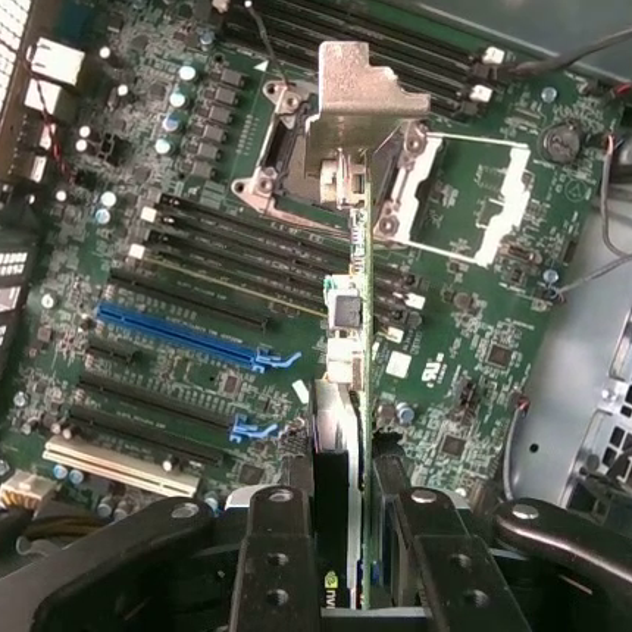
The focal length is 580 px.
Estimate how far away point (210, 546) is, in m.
0.10
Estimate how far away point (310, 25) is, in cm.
31.1
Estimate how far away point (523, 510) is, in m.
0.10
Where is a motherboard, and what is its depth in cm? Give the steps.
Position in the image: (177, 353)
Edge pixels: (35, 189), (535, 353)
Apparent size = √((535 − 35)² + (353 − 189)²) = 526 px
Physical size ≈ 29.3 cm
Depth = focal length × physical size / apparent size = 580 × 29.3 / 526 = 32.3 cm
